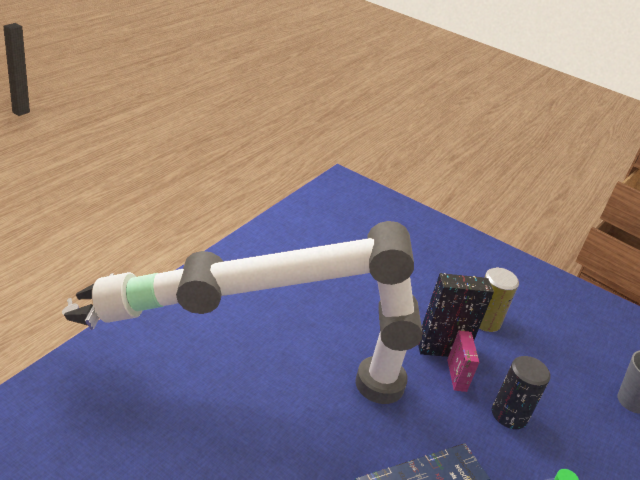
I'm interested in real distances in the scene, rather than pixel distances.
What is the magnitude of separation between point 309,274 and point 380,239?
0.395 feet

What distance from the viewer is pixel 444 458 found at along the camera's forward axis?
1.067m

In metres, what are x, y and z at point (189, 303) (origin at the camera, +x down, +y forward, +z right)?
(0.098, 1.084, -0.201)

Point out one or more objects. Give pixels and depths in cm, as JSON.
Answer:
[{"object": "can", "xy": [520, 392], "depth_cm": 117.6}]

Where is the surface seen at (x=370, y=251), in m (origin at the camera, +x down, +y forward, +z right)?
(0.017, 1.061, 0.076)

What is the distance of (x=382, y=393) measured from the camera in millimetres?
1208

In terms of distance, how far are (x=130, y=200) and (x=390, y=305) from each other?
2200 mm

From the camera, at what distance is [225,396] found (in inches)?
46.68

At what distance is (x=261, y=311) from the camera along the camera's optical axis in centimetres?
136.8

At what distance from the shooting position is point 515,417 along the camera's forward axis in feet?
3.962

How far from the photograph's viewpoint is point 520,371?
1.173 meters

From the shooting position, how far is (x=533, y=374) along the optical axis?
117.2 centimetres

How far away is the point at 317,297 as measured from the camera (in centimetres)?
142.8

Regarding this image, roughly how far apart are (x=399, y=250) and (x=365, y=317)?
39.4 cm

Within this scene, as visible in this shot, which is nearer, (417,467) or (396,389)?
(417,467)

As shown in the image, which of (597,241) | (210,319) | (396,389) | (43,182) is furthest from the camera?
(43,182)

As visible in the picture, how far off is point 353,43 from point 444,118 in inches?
45.43

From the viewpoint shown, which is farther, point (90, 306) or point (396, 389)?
point (396, 389)
